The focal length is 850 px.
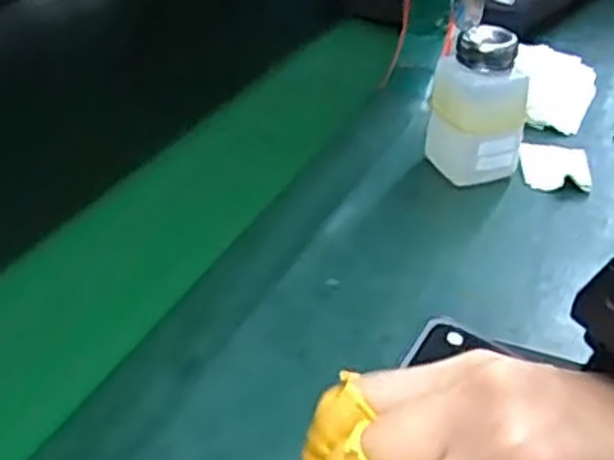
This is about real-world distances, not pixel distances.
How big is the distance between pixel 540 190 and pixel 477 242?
8.5 cm

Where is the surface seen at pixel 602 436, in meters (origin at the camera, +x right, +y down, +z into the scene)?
(0.086, 0.060, 0.243)

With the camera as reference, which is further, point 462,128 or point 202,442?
point 462,128

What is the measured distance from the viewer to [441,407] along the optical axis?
0.24 metres

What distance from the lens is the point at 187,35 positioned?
49.32 inches

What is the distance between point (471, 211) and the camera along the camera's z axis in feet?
1.80

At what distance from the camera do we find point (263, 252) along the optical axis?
0.52 metres

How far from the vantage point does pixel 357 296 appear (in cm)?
47.4

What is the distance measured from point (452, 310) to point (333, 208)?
0.412 feet

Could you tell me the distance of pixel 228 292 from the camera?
0.48m

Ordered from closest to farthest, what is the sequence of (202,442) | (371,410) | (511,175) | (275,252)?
(371,410)
(202,442)
(275,252)
(511,175)

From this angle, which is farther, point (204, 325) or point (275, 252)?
point (275, 252)

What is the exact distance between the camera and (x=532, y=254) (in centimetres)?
51.2

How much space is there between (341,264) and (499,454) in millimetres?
276

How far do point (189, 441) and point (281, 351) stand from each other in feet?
0.22

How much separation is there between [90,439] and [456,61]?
12.27 inches

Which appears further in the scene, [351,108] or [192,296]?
[351,108]

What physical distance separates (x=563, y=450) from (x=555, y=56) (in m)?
0.54

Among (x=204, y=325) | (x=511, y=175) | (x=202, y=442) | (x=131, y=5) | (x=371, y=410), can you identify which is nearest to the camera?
(x=371, y=410)

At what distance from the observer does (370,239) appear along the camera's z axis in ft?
1.71

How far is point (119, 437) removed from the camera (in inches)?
15.58

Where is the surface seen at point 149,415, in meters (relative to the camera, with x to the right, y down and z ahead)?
(-0.069, 0.083, 0.406)

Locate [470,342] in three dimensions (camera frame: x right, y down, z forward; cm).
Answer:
(7.4, 5.1, 38.1)
